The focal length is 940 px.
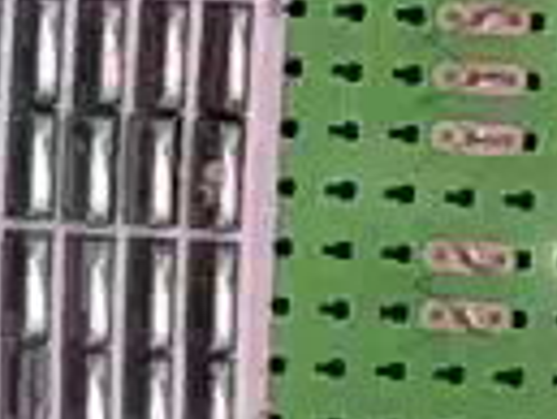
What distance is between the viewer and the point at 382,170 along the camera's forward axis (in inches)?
30.57

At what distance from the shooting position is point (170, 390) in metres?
0.652

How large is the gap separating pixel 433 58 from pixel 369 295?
0.676 feet

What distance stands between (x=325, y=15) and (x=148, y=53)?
0.197 metres

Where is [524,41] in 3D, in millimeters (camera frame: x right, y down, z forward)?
(206, -140, 754)

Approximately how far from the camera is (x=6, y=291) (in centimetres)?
65.6

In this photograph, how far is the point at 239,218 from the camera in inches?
24.86

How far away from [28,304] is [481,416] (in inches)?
14.93

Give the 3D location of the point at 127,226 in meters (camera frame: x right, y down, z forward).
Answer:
(-0.098, 0.011, 0.641)

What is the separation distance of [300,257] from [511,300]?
18.1 cm

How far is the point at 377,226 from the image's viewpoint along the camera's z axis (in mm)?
782

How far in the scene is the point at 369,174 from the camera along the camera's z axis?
77.8 centimetres

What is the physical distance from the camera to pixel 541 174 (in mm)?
763

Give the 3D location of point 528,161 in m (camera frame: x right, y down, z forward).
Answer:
(0.210, -0.039, 0.763)

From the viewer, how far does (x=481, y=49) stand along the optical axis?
75.8 cm

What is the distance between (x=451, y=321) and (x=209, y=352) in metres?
0.232

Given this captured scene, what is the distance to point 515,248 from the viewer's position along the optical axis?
77.0cm
